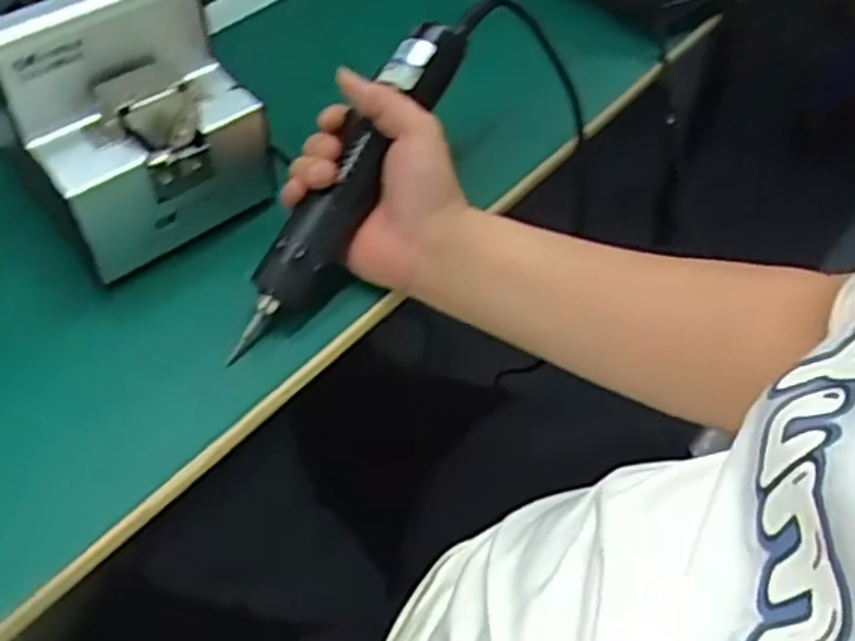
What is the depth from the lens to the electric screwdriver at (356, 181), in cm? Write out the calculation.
Opposite edges: (436, 22), (229, 365)
Actual span parallel to the image plane ≈ 23.6 cm
Span in pixels = √((436 − 229)² + (365 − 22)²) = 401 px
Focal length ≈ 840 px
Depth = focal length × actual span / span in pixels = 840 × 23.6 / 401 = 49.4 cm
